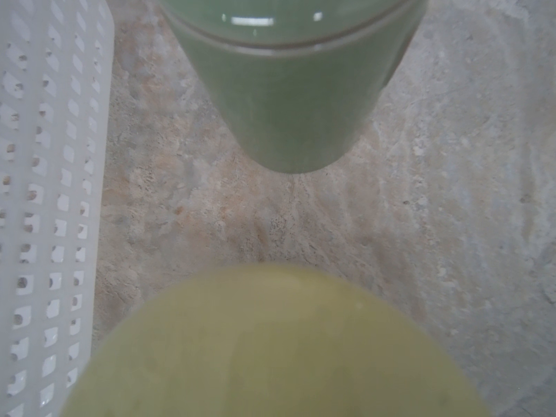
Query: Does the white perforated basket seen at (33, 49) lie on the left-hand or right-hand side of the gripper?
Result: left
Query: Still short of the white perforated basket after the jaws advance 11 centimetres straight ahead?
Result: no
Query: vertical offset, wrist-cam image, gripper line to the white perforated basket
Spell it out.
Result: up: ten centimetres
